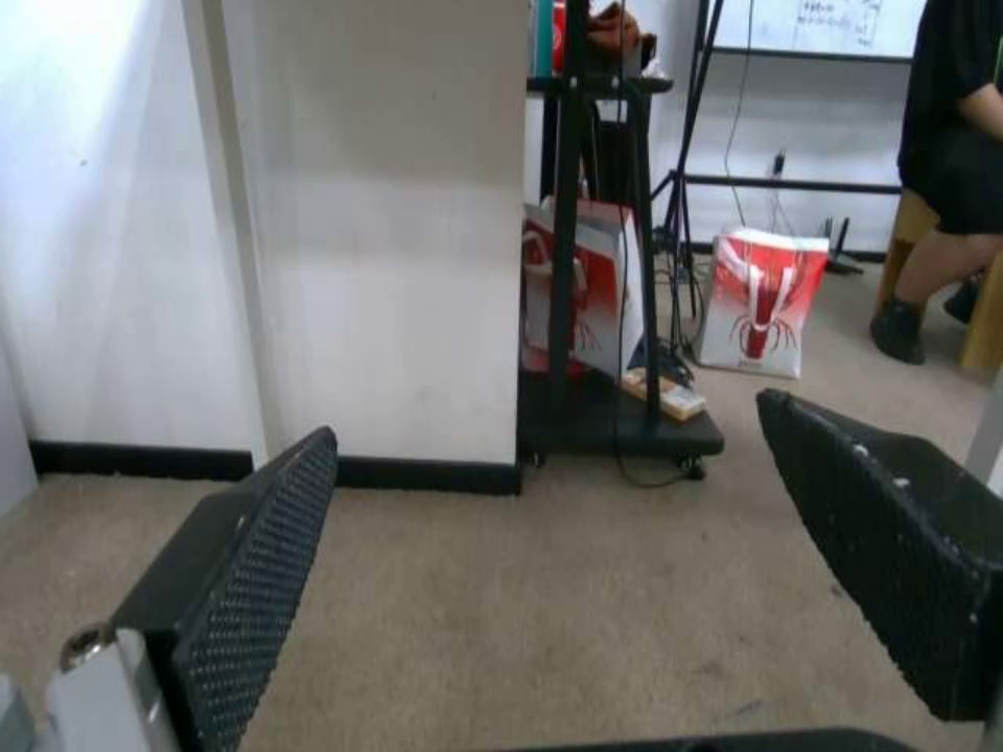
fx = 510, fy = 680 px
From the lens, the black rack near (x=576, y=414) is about 107 centimeters away.
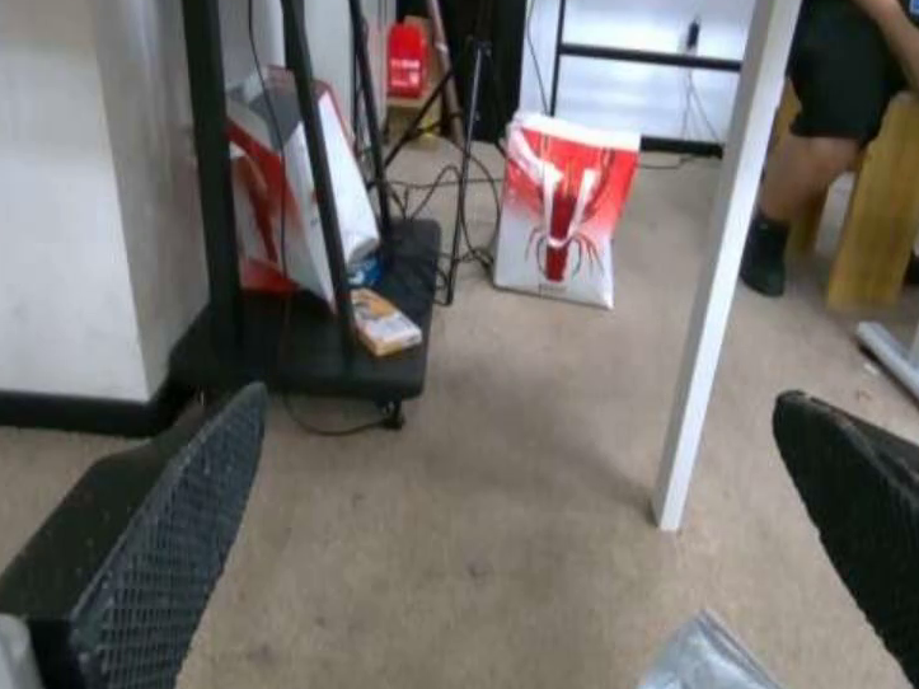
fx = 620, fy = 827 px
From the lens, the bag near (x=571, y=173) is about 142 centimeters away.
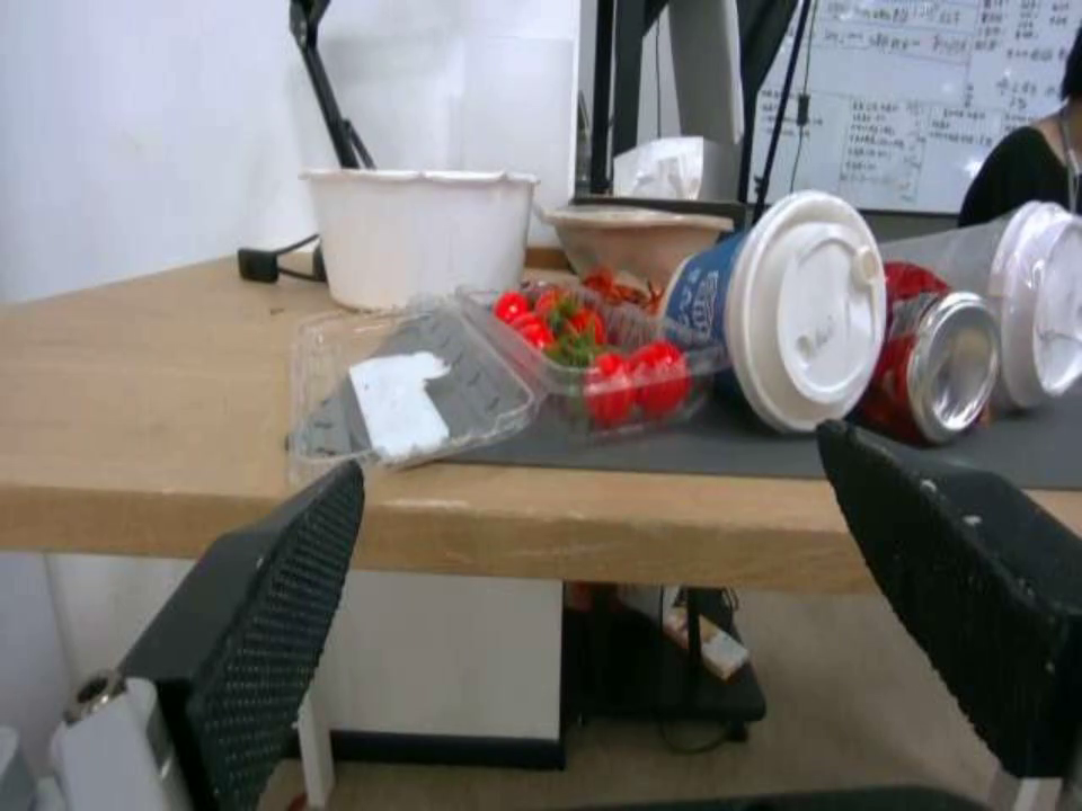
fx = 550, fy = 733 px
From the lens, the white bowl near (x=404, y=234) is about 44 centimeters away.
